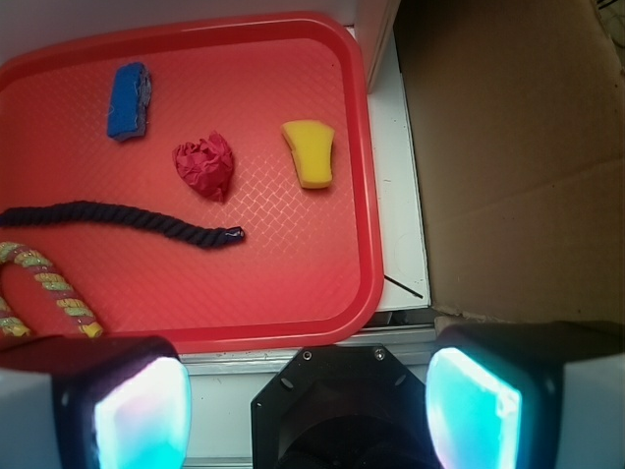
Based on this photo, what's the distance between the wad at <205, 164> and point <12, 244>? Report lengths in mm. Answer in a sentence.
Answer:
In the real scene, the wad at <205, 164> and point <12, 244> are separated by 220 millimetres, point to point.
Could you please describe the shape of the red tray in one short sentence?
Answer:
The tray is rectangular with rounded corners.
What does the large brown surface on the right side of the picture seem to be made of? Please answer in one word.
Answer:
Cardboard
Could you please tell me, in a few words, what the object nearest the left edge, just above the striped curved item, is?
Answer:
A dark twisted rope
